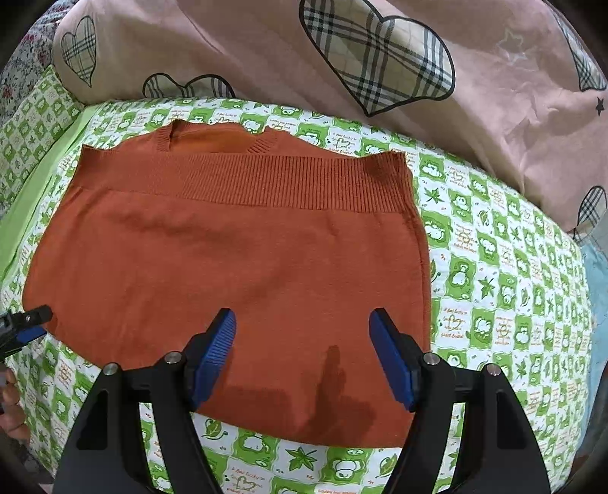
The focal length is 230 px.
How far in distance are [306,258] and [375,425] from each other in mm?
150

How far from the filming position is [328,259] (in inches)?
7.64

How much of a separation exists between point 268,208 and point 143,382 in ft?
0.574

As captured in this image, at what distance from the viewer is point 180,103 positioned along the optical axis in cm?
26.9

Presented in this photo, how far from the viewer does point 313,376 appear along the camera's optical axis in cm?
15.6

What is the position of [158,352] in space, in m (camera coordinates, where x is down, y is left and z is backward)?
(0.081, 0.114, -0.147)

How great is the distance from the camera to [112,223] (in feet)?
0.623

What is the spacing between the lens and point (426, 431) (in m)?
0.042

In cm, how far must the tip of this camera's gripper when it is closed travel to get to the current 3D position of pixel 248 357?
6.7

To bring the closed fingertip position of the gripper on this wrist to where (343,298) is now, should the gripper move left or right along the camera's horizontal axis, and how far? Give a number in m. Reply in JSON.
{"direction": "right", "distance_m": 0.032}

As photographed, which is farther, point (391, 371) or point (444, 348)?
point (444, 348)

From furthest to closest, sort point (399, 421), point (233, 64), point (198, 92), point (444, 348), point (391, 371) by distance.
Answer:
point (198, 92) → point (233, 64) → point (444, 348) → point (399, 421) → point (391, 371)

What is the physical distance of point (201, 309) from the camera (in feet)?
0.538

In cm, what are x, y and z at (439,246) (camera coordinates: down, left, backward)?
(-0.5, -14.1, -21.1)

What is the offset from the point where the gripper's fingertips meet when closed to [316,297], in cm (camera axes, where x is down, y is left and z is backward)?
(0.0, -1.0, -5.2)

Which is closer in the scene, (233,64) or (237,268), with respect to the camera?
(237,268)

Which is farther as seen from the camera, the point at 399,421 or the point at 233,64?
the point at 233,64

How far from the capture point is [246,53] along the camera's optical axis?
0.707 feet

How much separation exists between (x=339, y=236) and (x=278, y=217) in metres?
0.057

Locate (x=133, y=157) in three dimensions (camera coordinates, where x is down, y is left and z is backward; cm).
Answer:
(-12.5, 22.7, -23.5)

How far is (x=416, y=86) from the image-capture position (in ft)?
0.696

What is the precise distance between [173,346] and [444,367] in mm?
176

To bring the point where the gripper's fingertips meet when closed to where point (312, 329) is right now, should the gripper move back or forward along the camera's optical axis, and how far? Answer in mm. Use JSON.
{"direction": "forward", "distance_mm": 41}

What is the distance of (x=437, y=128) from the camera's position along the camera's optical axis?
248mm

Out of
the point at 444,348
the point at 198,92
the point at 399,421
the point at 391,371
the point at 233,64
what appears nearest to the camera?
the point at 391,371

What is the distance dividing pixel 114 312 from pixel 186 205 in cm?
12.4

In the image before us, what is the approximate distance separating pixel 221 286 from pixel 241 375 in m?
0.071
